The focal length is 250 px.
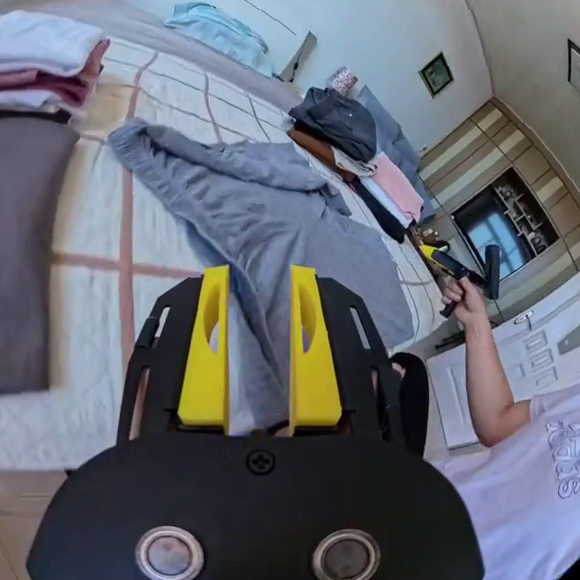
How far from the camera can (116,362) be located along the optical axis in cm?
17.0

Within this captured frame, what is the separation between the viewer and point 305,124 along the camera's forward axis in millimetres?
770

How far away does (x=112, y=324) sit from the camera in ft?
0.58

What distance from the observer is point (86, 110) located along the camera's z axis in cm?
20.5

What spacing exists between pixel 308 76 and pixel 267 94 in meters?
1.58

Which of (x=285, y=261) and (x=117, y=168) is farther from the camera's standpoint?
(x=285, y=261)

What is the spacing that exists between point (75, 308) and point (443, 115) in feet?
15.61

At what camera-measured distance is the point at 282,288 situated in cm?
34.1

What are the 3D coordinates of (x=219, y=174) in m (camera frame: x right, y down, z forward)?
(-0.110, -0.187, 0.362)

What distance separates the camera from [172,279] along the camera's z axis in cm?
23.5

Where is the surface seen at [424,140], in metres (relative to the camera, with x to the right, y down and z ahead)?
(2.338, -2.391, 3.401)

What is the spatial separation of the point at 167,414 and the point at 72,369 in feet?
0.53

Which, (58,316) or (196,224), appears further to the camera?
(196,224)

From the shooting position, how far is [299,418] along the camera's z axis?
65 millimetres

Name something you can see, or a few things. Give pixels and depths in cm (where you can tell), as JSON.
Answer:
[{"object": "bed", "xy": [88, 334], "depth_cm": 15.9}, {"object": "shorts", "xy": [264, 211], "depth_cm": 39.8}, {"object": "pillow", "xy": [221, 29]}]

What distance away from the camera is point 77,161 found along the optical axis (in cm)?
19.9

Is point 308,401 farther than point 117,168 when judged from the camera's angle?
No

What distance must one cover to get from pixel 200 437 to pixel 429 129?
15.380 feet
